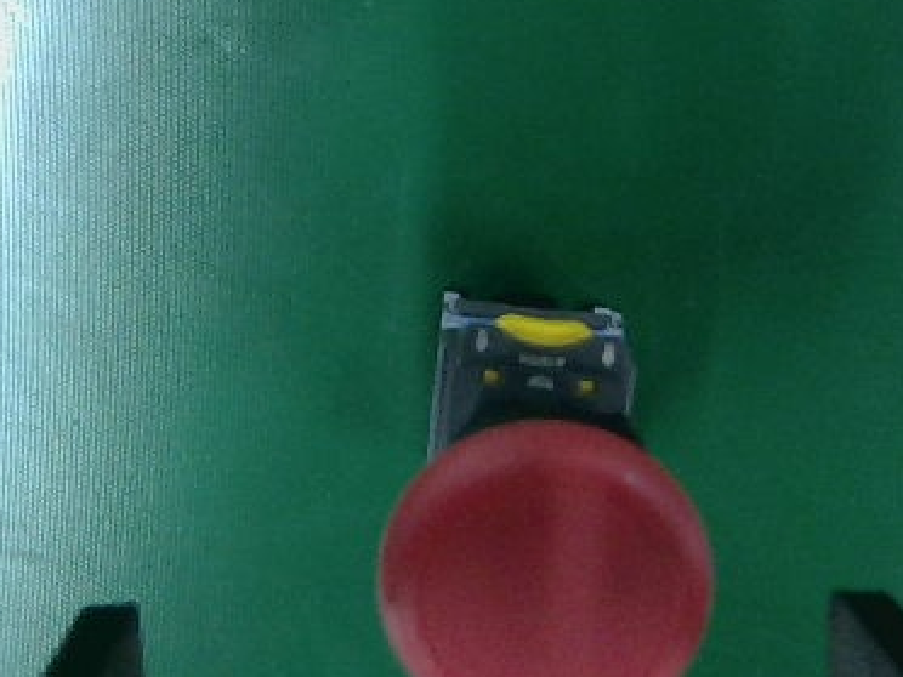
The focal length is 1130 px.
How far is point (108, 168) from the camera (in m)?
0.200
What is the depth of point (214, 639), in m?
0.213
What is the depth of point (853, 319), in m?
0.197
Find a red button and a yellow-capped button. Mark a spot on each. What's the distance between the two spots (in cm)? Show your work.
Red button: at (547, 556), depth ~ 15.5 cm
Yellow-capped button: at (537, 331), depth ~ 18.1 cm
Gap in the image plane ~ 2.8 cm
Depth gap = 18.1 - 15.5 = 2.6 cm
Straight-line distance = sqrt(gap in the image plane**2 + depth gap**2) = sqrt(2.8**2 + 2.6**2) = 3.8 cm
